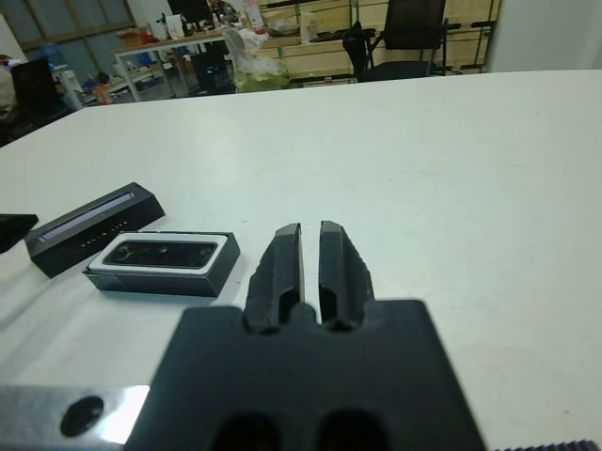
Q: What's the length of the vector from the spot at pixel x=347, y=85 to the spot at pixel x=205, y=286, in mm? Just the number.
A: 560
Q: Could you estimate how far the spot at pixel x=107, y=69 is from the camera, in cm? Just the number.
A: 385.2
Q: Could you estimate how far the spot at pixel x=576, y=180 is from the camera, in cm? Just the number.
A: 25.3
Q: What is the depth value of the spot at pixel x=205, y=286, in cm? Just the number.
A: 19.7
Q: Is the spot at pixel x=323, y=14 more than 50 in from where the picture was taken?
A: Yep.
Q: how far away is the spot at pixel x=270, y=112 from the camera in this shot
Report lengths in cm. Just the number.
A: 53.1
